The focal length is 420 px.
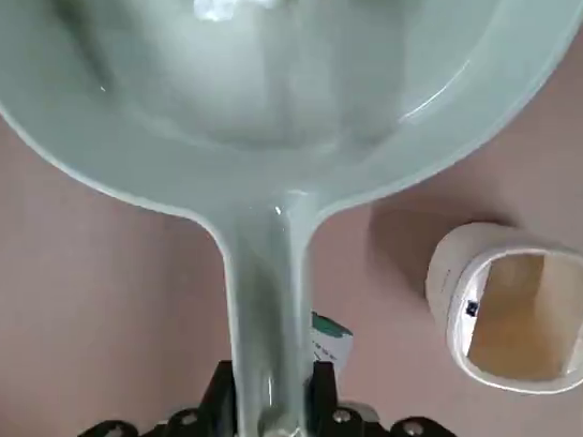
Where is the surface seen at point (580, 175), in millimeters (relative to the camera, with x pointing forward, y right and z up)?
(428, 304, 46)

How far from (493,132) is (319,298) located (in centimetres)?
37.8

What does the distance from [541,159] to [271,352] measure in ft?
1.341

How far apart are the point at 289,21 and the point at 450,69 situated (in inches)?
2.90

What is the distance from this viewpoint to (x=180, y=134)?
0.198 m

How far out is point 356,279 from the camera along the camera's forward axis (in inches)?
18.82

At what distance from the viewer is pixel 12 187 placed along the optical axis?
0.512 m

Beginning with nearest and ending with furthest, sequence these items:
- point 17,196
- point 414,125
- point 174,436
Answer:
point 174,436, point 414,125, point 17,196

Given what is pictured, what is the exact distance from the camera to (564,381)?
1.101 feet

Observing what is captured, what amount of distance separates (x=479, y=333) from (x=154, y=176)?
39.8 centimetres

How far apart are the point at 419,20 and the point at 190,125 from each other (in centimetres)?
11.2

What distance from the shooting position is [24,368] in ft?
1.825

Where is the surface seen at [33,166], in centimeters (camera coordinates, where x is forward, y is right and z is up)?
(50.4, -30.9, 6.2)

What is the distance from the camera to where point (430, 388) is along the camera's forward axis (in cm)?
49.0

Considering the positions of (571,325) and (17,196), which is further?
(17,196)

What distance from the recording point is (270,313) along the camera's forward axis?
5.79 inches

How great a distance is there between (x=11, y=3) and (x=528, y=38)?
0.648 ft

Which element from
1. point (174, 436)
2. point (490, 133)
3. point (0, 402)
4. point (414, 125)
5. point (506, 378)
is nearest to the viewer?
point (174, 436)

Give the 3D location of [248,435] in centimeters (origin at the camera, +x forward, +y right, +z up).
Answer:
(13.7, -1.5, -7.3)

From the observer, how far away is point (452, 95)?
0.561 feet

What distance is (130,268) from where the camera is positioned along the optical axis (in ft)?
1.678

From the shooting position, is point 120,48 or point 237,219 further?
point 120,48
